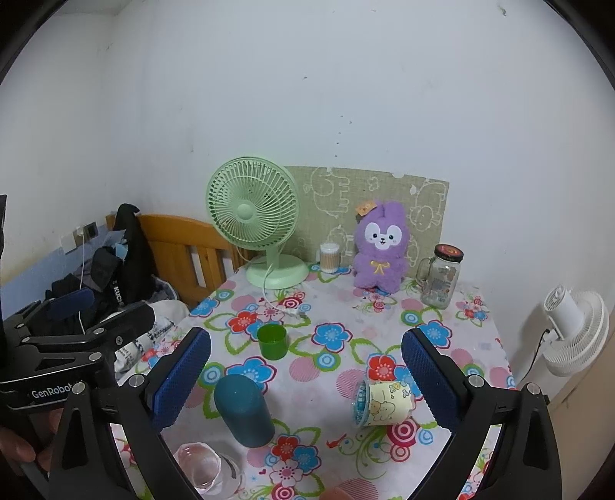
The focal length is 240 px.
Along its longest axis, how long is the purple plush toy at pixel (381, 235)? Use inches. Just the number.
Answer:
8
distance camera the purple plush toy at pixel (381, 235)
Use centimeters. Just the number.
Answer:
54
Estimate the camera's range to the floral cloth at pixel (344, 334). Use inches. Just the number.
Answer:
18
